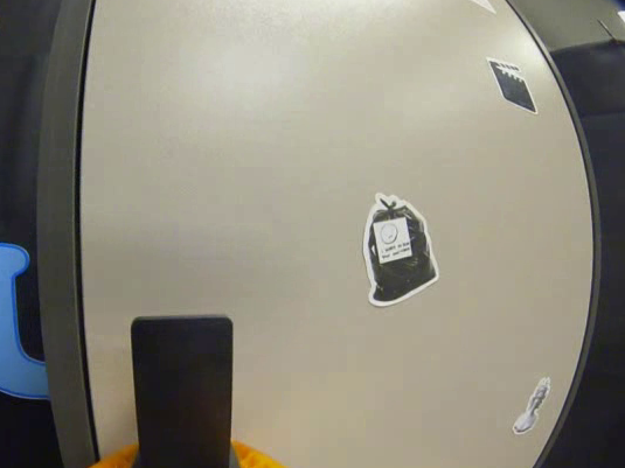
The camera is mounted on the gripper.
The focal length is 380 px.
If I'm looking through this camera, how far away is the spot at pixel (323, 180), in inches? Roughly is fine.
Roughly 6 in.
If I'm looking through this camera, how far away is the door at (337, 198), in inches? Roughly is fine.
Roughly 6 in.
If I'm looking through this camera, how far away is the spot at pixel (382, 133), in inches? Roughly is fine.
Roughly 7 in.
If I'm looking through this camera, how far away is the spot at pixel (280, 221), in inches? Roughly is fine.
Roughly 6 in.
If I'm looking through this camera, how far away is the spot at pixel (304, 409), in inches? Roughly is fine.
Roughly 6 in.
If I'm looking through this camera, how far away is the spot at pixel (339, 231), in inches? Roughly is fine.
Roughly 6 in.
